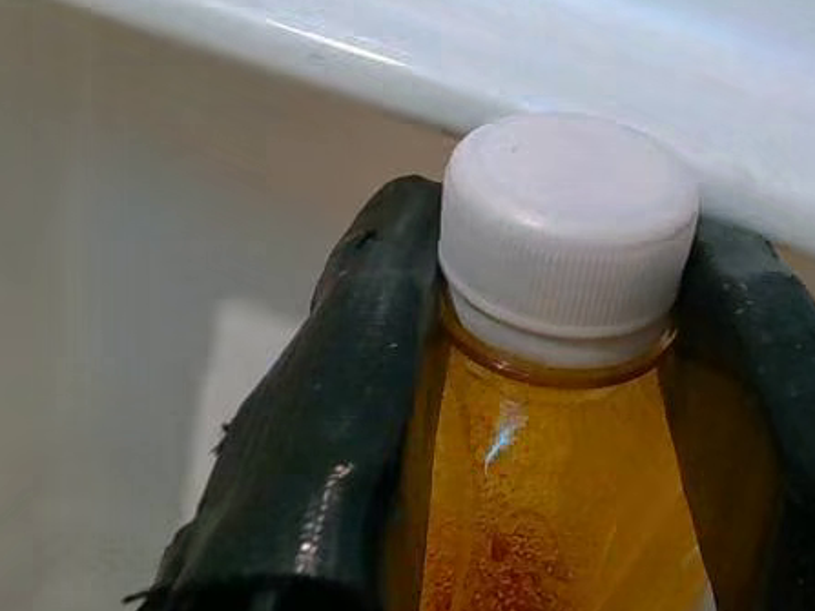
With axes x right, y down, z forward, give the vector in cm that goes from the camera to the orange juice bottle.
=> (0.8, 4.0, 9.1)
